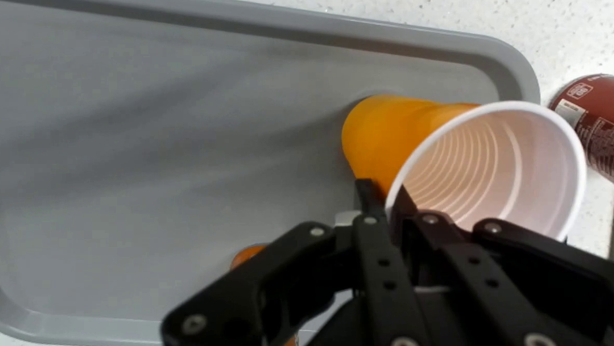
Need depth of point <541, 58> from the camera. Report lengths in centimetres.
25 centimetres.

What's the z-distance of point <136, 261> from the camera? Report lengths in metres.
0.32 metres.

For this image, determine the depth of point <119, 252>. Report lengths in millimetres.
314 millimetres.

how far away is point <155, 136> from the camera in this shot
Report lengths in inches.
10 inches.

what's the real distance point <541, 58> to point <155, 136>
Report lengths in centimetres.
27 centimetres.

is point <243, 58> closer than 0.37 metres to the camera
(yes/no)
Yes.

